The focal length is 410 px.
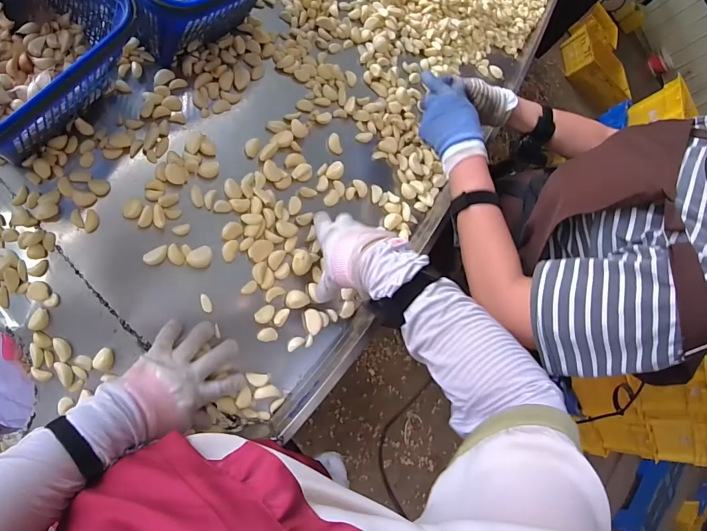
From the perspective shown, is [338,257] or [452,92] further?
[452,92]

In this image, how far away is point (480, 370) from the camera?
346mm

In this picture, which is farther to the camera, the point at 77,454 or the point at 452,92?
the point at 452,92

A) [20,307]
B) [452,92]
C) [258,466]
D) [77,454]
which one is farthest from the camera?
[452,92]

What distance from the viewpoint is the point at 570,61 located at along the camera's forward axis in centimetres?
250.0

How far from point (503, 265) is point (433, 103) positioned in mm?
250

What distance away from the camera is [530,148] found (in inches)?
24.85

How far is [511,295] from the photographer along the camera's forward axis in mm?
439

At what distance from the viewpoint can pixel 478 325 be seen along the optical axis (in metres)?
0.372

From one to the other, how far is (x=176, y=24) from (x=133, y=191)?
0.719ft

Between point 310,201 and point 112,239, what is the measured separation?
270 millimetres

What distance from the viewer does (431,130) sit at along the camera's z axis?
53.9 cm

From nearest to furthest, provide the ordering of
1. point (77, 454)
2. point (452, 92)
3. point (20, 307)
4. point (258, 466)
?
point (258, 466) → point (77, 454) → point (20, 307) → point (452, 92)

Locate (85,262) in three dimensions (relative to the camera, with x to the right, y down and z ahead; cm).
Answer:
(-31.8, 0.4, 41.1)

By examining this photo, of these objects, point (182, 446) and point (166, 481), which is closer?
point (166, 481)

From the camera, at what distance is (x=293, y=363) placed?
521 millimetres

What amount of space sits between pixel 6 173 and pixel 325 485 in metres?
0.515

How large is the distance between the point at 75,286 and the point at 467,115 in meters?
0.558

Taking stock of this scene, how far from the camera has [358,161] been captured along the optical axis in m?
0.616

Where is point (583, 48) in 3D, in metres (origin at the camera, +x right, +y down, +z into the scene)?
(1.832, -1.496, 2.387)

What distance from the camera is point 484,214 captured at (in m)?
0.472

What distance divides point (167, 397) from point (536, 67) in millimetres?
2900

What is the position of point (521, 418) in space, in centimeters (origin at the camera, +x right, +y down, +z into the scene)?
(14.6, 13.0, 30.6)
